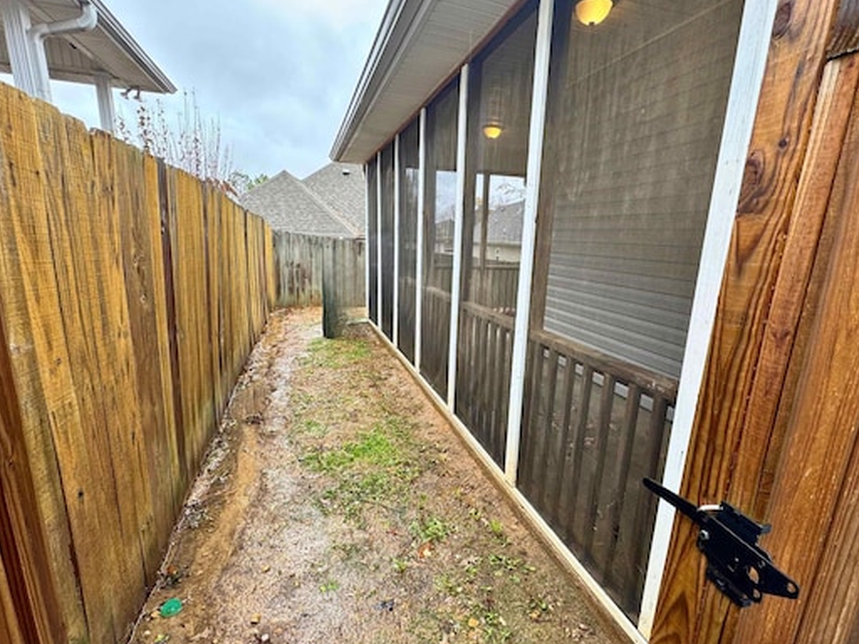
Along the camera's viewing axis, the black gate latch is 53.0 cm out.
